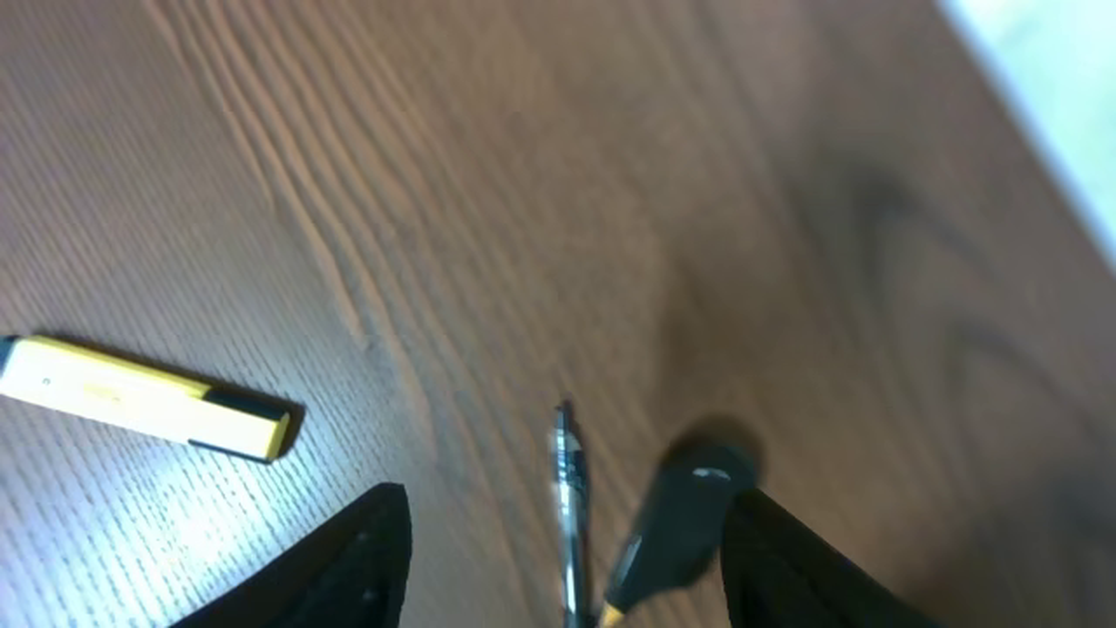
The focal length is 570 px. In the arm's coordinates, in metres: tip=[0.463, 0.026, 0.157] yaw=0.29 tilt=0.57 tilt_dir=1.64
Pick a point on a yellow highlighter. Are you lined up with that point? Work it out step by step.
Yellow highlighter: at (60, 375)
Spot straight below the gripper: (509, 421)
Gap right in the picture ≈ -0.182 m
Gap up in the picture ≈ 0.018 m
Picture right, in the arm's axes = (cos(yaw), sin(yaw)) = (cos(0.29), sin(0.29)) = (0.958, 0.286)
Picture up, in the arm's axes = (-sin(yaw), cos(yaw)) = (-0.286, 0.958)
Move = gap right × picture right + gap up × picture up = -0.182 × (0.958, 0.286) + 0.018 × (-0.286, 0.958) = (-0.180, -0.035) m
Target = tip + move = (0.463, 0.026) + (-0.180, -0.035) = (0.283, -0.009) m
Distance to move = √((-0.180)² + (-0.035)²) = 0.183 m
Lined up (within 0.02 m)? 0.183 ≥ 0.02, so no
